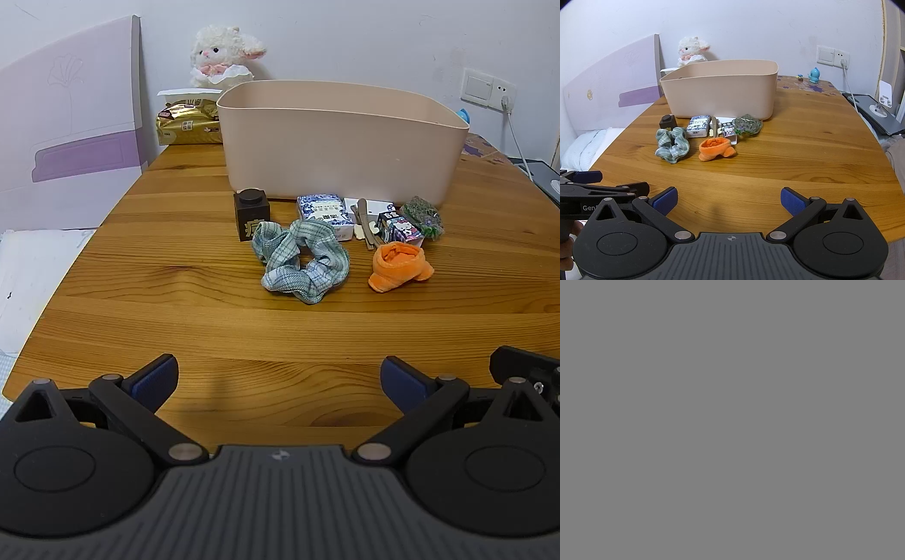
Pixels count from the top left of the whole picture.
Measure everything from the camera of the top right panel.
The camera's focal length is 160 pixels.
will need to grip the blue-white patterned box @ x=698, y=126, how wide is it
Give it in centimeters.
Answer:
5 cm
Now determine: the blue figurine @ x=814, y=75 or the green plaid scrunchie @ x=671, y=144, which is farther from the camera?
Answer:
the blue figurine
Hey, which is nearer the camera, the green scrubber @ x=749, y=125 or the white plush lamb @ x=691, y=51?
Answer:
the green scrubber
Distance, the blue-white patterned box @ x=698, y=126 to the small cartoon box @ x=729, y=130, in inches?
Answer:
3 in
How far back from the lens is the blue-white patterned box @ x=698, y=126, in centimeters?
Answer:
35 cm
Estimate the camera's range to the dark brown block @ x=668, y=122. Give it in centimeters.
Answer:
35 cm
